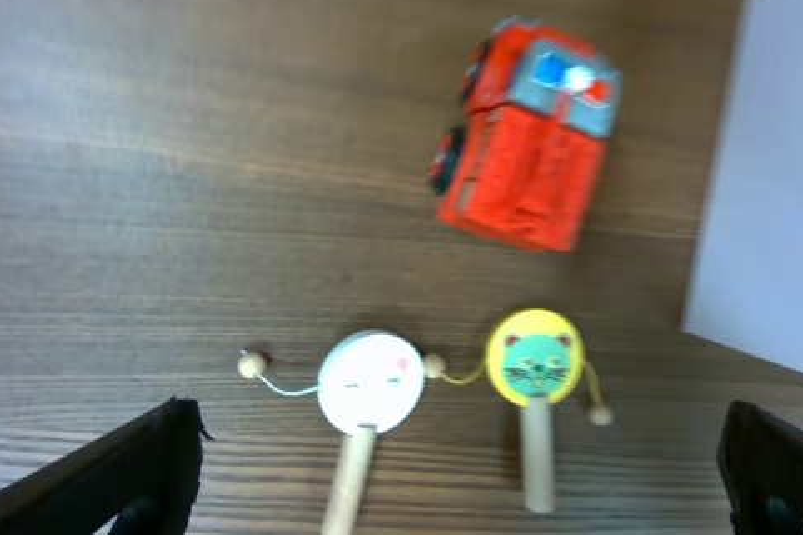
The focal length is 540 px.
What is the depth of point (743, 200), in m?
0.271
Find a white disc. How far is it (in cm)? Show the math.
Location: (372, 375)
Opposite edges: (319, 381), (423, 381)
Apparent size = 423 - 319 = 104 px
Real size ≈ 5.0 cm
Distance = focal length * real size / apparent size = 540 * 5.0 / 104 = 26.0 cm
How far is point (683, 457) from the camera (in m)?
0.306
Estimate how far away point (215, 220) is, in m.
0.244
